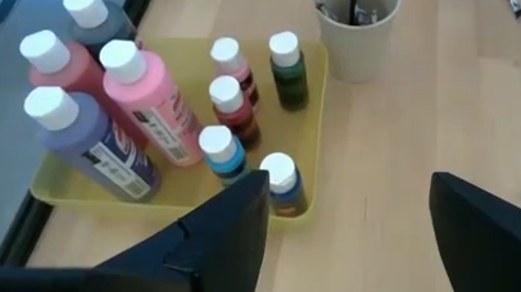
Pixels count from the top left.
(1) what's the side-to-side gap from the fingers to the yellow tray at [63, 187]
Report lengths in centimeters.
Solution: Left 24.1 cm
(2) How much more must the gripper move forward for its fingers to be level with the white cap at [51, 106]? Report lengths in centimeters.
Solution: ~17.7 cm
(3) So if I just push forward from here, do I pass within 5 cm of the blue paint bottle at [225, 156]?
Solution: No
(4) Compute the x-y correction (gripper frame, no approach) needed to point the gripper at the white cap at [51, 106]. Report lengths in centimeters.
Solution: Left 19.2 cm, then down 3.7 cm
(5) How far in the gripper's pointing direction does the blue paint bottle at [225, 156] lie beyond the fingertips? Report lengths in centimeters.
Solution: ~21.1 cm
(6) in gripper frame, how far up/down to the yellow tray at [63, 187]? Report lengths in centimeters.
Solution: Down 13.8 cm
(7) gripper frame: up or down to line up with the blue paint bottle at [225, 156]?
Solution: Down
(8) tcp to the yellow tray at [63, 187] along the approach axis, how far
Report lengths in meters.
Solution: ~0.241 m
